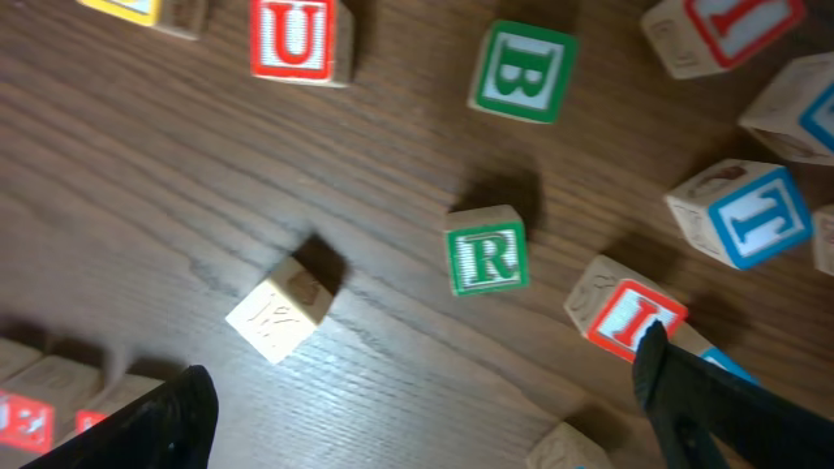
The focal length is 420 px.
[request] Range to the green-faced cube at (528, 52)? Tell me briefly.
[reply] From the lens, the green-faced cube at (528, 52) is about 14.4 centimeters away.
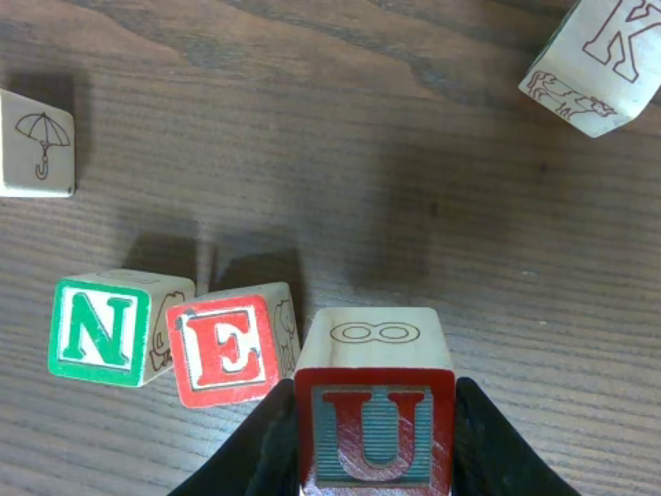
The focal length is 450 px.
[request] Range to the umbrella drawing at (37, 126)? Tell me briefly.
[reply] From the lens, the umbrella drawing at (37, 126) is about 14.1 centimeters away.
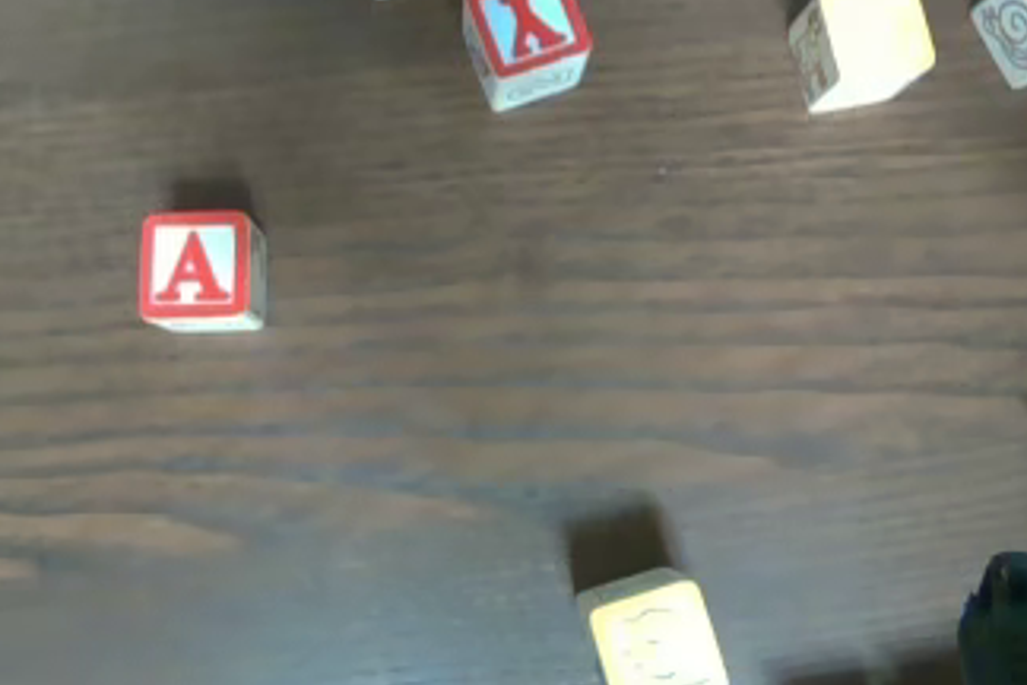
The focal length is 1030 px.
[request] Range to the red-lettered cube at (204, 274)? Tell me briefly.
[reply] From the lens, the red-lettered cube at (204, 274) is about 28.5 centimeters away.
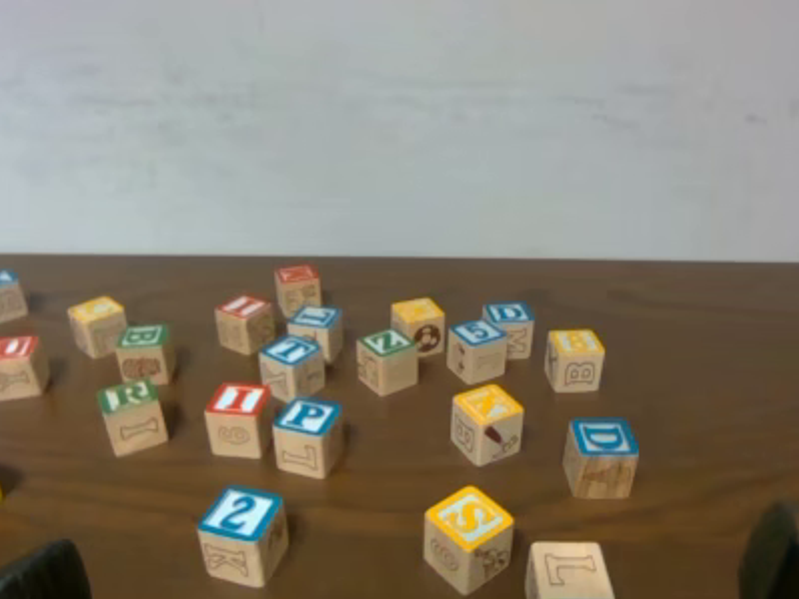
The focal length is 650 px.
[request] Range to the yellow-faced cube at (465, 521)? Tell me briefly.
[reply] From the lens, the yellow-faced cube at (465, 521) is about 28.2 centimeters away.
